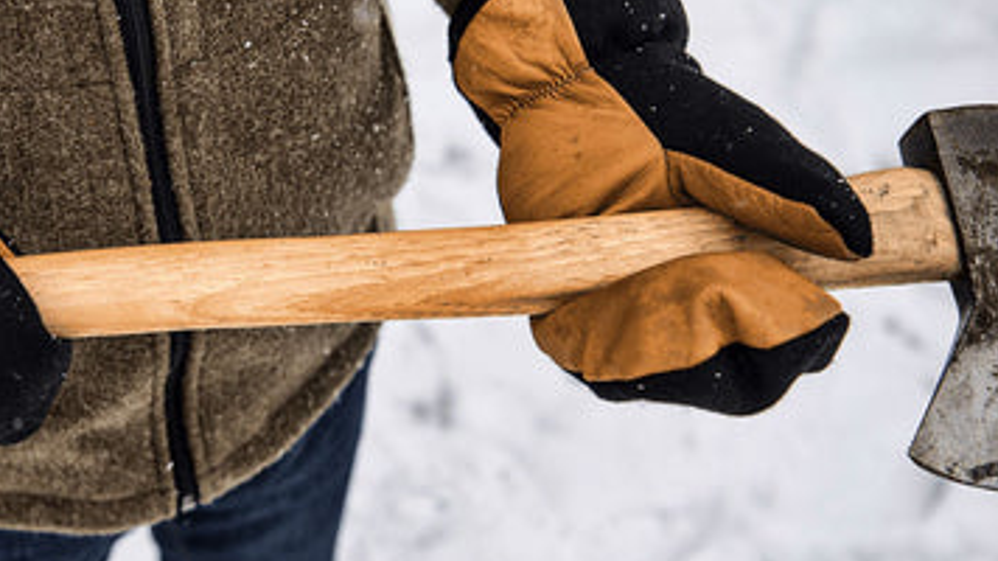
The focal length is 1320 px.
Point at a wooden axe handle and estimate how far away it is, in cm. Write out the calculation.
Pixel: (449, 270)
Endpoints: (37, 295), (954, 237)
Size in the image = sqrt((954 - 37)^2 + (295 - 237)^2) = 919 px
Physical size: about 42.9 cm
Depth = focal length * physical size / size in the image = 1320 * 42.9 / 919 = 61.6 cm
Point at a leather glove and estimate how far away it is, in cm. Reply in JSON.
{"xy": [648, 150], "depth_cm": 62.1}
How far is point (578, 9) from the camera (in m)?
0.626
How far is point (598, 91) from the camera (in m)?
0.630
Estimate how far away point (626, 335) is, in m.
0.590
